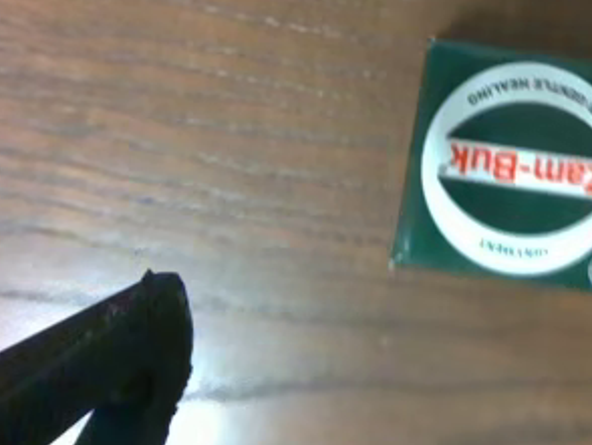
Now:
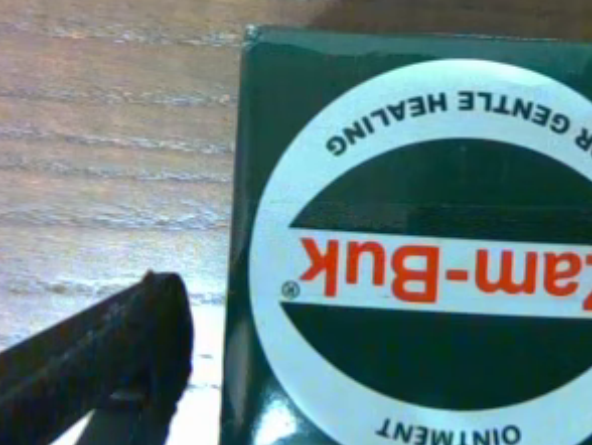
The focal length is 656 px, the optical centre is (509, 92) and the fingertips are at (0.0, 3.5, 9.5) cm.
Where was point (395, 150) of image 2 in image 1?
[501, 104]
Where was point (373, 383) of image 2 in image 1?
[479, 220]
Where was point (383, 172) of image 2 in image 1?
[493, 114]
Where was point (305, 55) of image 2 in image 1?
[459, 54]
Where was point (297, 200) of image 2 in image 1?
[450, 124]
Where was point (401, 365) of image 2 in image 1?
[493, 212]
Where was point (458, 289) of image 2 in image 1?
[525, 175]
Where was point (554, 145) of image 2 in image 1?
[579, 110]
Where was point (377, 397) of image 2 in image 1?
[479, 227]
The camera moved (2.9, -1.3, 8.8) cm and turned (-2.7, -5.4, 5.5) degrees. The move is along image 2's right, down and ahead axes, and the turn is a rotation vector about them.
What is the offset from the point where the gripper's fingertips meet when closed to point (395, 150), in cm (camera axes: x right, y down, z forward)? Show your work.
Same point in image 1: (501, 104)
Lens distortion: small
Corrected for the turn = (501, 104) rotated by (2.7, 5.4, -5.5) degrees = (563, 71)
Parallax in x = 563 - 395 = 168 px
Pixels from centre = 563 - 509 = 54 px
Depth = (focal length * move right - pixels from centre * move ahead) / parallax = (656 * 2.9 - 54 * 8.8) / 168 = (1902.4 - 475.2) / 168 = 1427.2 / 168 = 8.5 cm
Right of the camera = (x - centre x) * depth / focal length = (395 - 509) * 8.5 / 656 = -1.5 cm
Down from the camera = (y - centre y) * depth / focal length = (150 - 92) * 8.5 / 656 = 0.8 cm
Offset = (right, down, depth) - fingertips = (-1.5, 0.8, 8.5) - (0.0, 3.5, 9.5) = (-1.5, -2.7, -1.0) cm
Would the fingertips close on that exact spot? no
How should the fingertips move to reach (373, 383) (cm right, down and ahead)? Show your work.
Same point in image 1: (479, 220)
Lens distortion: small
Corrected for the turn = (479, 220) rotated by (2.7, 5.4, -5.5) degrees = (552, 188)
Parallax in y = 188 - 383 = -195 px
Pixels from centre = 188 - 92 = 96 px
Depth = (focal length * move down - pixels from centre * move ahead) / parallax = (656 * (-1.3) - 96 * 8.8) / (-195) = (-852.8 - 844.8) / (-195) = -1697.6 / (-195) = 8.7 cm
Right of the camera = (x - centre x) * depth / focal length = (373 - 509) * 8.7 / 656 = -1.8 cm
Down from the camera = (y - centre y) * depth / focal length = (383 - 92) * 8.7 / 656 = 3.9 cm
Offset = (right, down, depth) - fingertips = (-1.8, 3.9, 8.7) - (0.0, 3.5, 9.5) = (-1.8, 0.4, -0.8) cm
Would the fingertips close on that exact spot? yes
